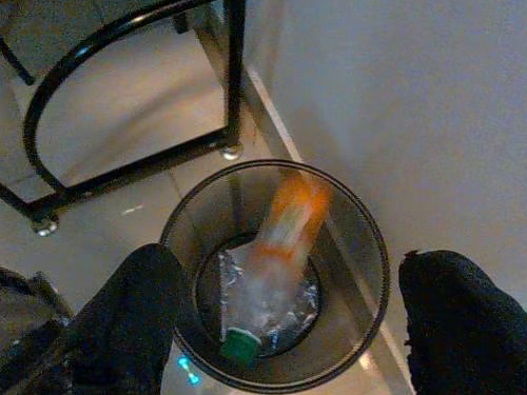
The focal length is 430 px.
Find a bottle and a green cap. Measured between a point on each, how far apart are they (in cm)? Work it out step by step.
Bottle: at (265, 294), depth ≈ 62.4 cm
Green cap: at (241, 347), depth ≈ 57.2 cm
Offset in the image plane ≈ 7.1 cm
Depth offset = 62.4 - 57.2 = 5.2 cm
Distance = √(offset in the image plane² + depth offset²) = √(7.1² + 5.2²) = 8.8 cm
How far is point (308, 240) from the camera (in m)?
0.591
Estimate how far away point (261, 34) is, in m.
0.665
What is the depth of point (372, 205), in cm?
52.0
